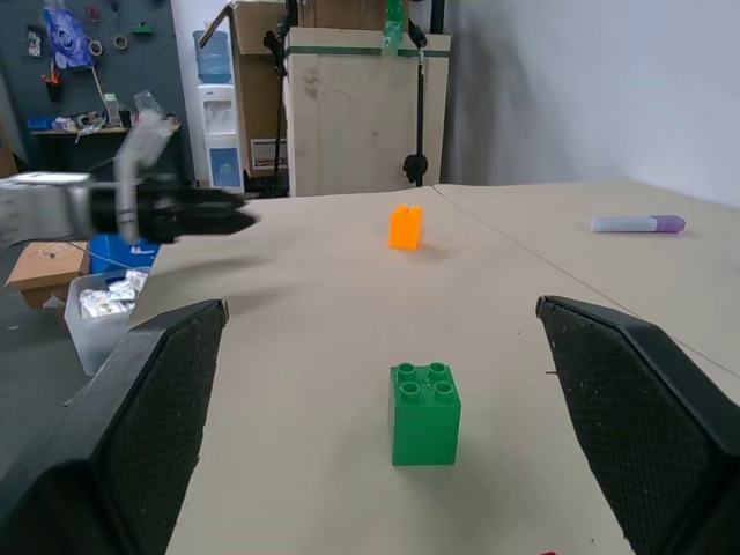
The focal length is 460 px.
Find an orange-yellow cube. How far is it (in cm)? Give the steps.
Pixel: (407, 220)
Opposite edges: (406, 206), (406, 249)
Span in the image = 249 - 206 = 43 px
Real span: about 4.6 cm
Distance = focal length * real span / span in the image = 460 * 4.6 / 43 = 49.2 cm
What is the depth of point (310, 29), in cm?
100.4
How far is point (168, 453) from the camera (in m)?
0.071
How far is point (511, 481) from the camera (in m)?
0.214
